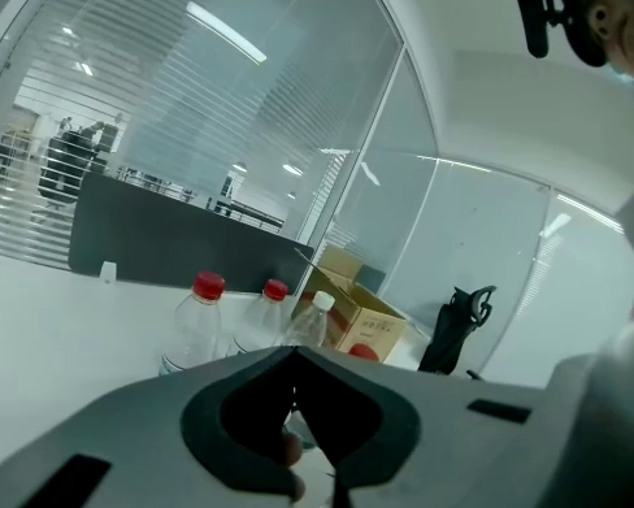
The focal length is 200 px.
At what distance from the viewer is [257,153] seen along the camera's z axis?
57.9cm

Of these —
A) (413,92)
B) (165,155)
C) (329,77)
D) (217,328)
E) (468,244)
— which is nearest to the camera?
(217,328)

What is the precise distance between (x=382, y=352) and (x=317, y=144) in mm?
757

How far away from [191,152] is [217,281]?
0.466 meters

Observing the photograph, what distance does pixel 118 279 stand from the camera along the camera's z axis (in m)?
0.344

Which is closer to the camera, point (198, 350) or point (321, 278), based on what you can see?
point (198, 350)

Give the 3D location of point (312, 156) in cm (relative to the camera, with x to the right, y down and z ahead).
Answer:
(-1.2, -39.0, 73.1)

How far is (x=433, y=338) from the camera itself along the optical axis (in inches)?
46.66

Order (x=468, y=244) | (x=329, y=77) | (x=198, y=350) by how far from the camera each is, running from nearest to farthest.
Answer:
(x=198, y=350) → (x=329, y=77) → (x=468, y=244)

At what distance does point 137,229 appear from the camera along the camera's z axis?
0.344 m

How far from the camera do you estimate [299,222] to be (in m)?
0.832

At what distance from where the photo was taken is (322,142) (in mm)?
734

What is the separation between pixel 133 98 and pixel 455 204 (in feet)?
7.459

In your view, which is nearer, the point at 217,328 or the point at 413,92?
the point at 217,328

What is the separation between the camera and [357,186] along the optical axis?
997mm

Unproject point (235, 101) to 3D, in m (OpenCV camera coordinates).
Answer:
(-0.228, -0.451, 0.453)

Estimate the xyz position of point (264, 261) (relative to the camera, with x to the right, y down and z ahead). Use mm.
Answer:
(-186, 29, 676)

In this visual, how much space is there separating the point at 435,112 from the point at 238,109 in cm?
171.2

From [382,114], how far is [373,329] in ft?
3.520

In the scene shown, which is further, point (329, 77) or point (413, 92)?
point (413, 92)

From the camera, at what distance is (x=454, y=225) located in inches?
65.77

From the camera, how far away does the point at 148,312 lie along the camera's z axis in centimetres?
33.4

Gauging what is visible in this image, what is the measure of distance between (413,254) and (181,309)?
1974mm
